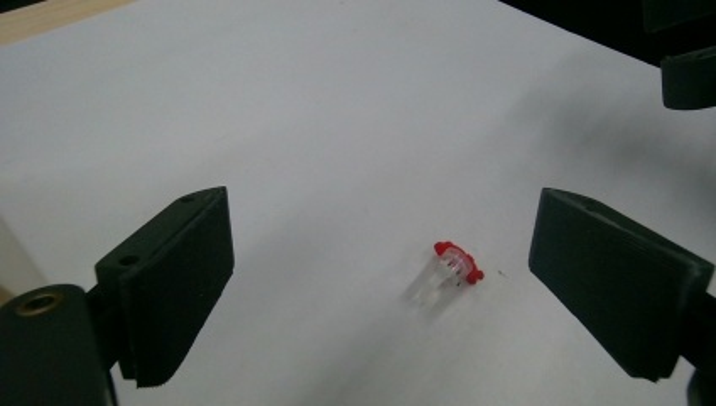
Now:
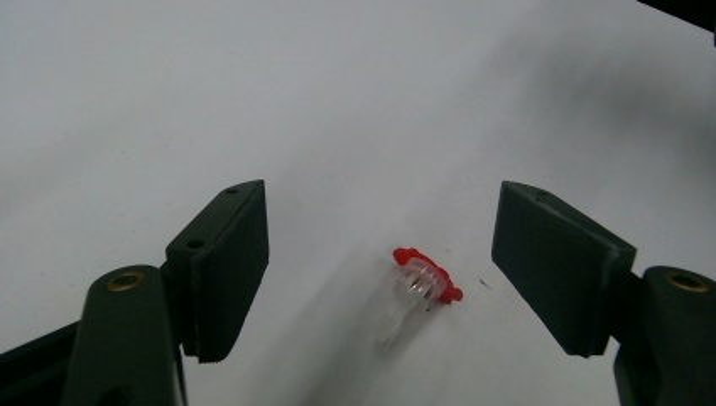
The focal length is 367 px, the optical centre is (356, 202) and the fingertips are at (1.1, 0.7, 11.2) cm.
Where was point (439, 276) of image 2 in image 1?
[467, 260]
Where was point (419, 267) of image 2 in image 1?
[453, 254]
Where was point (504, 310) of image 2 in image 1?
[515, 292]
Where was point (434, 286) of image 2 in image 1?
[463, 267]
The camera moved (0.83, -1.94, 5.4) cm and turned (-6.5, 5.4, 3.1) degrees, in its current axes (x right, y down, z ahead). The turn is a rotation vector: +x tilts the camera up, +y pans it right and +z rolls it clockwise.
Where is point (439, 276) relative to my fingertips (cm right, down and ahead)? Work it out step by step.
Same point in image 1: (467, 260)
Lens distortion: small
Without the rotation = (467, 260) rotated by (6.5, -5.4, -3.1) degrees = (431, 212)
Shift in y = 212 − 276 = -64 px
Pixels from centre = 212 − 202 = 10 px
Depth = (focal length × move down − pixels from centre × move ahead) ÷ shift = (367 × (-1.94) − 10 × 5.4) ÷ (-64) = (-711.98 − 54) ÷ (-64) = -765.98 ÷ (-64) = 12.0 cm
Right of the camera = (x − centre x) × depth ÷ focal length = (439 − 356) × 12.0 ÷ 367 = 2.7 cm
Down from the camera = (y − centre y) × depth ÷ focal length = (276 − 202) × 12.0 ÷ 367 = 2.4 cm
Offset = (right, down, depth) − fingertips = (2.7, 2.4, 12.0) − (1.1, 0.7, 11.2) = (1.6, 1.7, 0.8) cm
Between the fingers? no
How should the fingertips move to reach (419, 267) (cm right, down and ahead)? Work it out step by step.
Same point in image 1: (453, 254)
Lens distortion: small
Without the rotation = (453, 254) rotated by (6.5, -5.4, -3.1) degrees = (418, 207)
Shift in y = 207 − 267 = -60 px
Pixels from centre = 207 − 202 = 5 px
Depth = (focal length × move down − pixels from centre × move ahead) ÷ shift = (367 × (-1.94) − 5 × 5.4) ÷ (-60) = (-711.98 − 27) ÷ (-60) = -738.98 ÷ (-60) = 12.3 cm
Right of the camera = (x − centre x) × depth ÷ focal length = (419 − 356) × 12.3 ÷ 367 = 2.1 cm
Down from the camera = (y − centre y) × depth ÷ focal length = (267 − 202) × 12.3 ÷ 367 = 2.2 cm
Offset = (right, down, depth) − fingertips = (2.1, 2.2, 12.3) − (1.1, 0.7, 11.2) = (1.0, 1.5, 1.1) cm
Between the fingers? maybe
